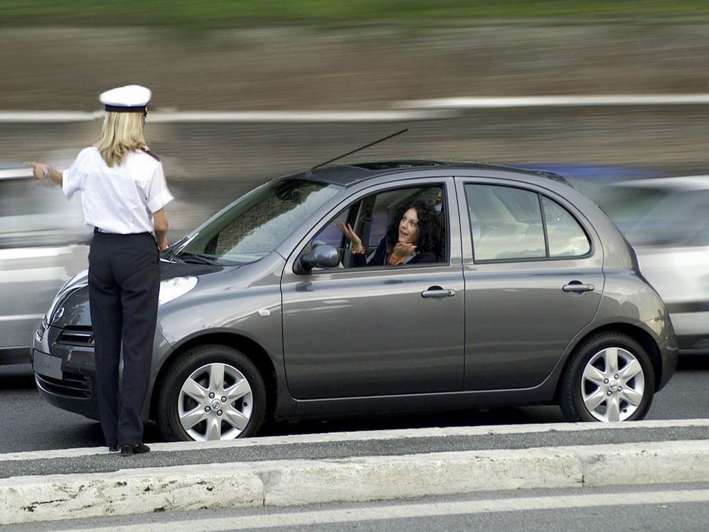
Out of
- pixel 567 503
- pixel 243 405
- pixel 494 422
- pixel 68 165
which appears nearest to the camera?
pixel 567 503

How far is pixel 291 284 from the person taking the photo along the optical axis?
1271 centimetres

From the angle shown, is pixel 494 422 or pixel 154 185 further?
pixel 494 422

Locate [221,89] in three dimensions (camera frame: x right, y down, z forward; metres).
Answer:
(-2.10, -2.81, 37.62)

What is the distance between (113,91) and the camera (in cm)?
1090

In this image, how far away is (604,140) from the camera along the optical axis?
3887cm

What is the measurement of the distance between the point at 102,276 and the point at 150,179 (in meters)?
0.53

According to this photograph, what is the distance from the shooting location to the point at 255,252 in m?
13.1

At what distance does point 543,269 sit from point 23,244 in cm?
479

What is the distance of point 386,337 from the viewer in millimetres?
12937

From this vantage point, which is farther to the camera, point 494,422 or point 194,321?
point 494,422

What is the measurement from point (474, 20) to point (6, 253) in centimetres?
2497

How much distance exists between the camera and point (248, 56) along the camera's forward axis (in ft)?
127

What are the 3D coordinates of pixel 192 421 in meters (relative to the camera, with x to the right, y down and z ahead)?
(-0.85, 0.81, 12.42)

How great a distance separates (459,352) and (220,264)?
4.64ft

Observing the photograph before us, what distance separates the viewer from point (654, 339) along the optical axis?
45.8 feet

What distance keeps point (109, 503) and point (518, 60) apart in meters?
30.6

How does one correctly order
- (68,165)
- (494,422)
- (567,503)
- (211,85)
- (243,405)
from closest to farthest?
(567,503)
(243,405)
(494,422)
(68,165)
(211,85)

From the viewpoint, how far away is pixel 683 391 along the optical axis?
17.5m

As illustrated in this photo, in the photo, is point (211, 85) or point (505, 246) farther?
point (211, 85)

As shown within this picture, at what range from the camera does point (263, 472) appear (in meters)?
10.4

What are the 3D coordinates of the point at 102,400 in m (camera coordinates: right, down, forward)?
(-1.23, 0.66, 11.55)

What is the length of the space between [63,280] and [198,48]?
2187 centimetres
